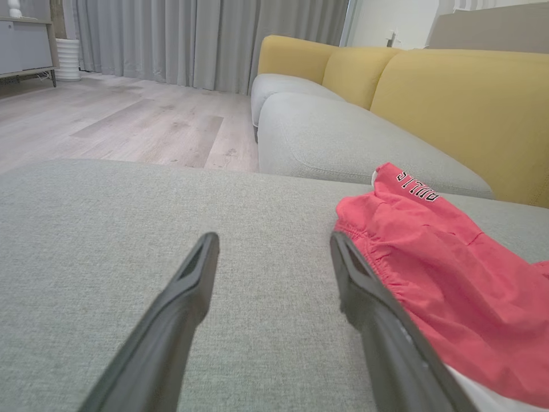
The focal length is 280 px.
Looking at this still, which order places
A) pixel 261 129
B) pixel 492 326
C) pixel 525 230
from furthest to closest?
pixel 261 129
pixel 525 230
pixel 492 326

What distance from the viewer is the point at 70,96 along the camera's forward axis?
7.028ft

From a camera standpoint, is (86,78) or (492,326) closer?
(492,326)

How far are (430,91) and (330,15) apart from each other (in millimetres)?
2731

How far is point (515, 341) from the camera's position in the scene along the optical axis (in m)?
0.191

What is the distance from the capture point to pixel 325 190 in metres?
0.400

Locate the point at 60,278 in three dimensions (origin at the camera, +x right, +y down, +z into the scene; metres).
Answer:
(-0.154, 0.053, 0.195)

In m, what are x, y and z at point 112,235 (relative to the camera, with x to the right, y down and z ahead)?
(-0.143, 0.026, 0.243)

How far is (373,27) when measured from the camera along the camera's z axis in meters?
2.444

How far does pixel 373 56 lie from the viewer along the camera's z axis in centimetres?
168.4

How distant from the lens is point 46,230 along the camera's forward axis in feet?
0.783

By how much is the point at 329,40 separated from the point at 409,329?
3879 millimetres

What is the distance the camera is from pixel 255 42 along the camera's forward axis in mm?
3290

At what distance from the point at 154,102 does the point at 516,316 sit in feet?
8.761

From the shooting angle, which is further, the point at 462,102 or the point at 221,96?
the point at 221,96

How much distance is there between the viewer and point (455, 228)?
0.928 ft

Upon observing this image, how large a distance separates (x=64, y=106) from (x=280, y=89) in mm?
1473

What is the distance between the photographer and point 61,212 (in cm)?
26.7

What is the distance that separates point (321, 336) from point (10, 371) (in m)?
0.180

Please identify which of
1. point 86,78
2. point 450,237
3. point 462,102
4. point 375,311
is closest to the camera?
point 375,311

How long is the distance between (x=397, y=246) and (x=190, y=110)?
95.33 inches

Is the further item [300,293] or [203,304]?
[300,293]

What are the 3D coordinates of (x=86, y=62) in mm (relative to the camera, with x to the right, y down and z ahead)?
(-2167, -1662, 3202)
